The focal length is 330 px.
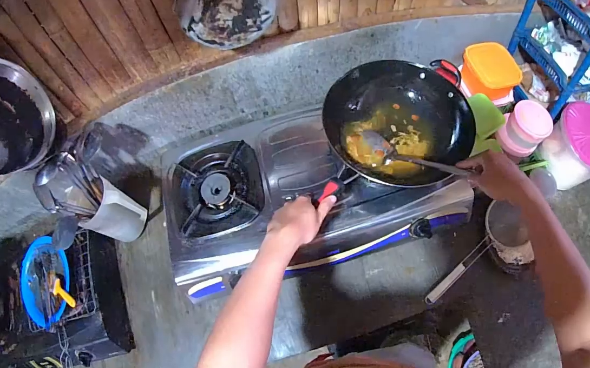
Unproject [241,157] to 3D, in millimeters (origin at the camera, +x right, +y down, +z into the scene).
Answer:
(-127, -64, 785)

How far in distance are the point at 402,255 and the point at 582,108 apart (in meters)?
0.655

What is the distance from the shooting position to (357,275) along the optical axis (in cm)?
75.7

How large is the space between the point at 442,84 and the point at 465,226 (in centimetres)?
34.6

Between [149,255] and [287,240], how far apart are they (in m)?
0.561

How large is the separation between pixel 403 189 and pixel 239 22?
0.484 m

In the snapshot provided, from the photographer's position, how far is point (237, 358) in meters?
0.342

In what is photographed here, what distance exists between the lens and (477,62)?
0.744 metres

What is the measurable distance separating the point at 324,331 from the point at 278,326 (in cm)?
10.9

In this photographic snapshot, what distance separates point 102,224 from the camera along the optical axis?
0.705m

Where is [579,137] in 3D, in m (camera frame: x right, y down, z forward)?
(0.699, -0.141, 0.601)

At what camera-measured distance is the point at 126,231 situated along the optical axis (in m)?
0.802

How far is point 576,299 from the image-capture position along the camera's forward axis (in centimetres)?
27.9

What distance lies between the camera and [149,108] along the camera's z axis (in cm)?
73.6

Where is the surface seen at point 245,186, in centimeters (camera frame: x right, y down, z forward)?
(-11.3, 0.5, 75.3)

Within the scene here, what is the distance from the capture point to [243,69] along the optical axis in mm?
727

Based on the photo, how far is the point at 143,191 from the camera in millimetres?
914
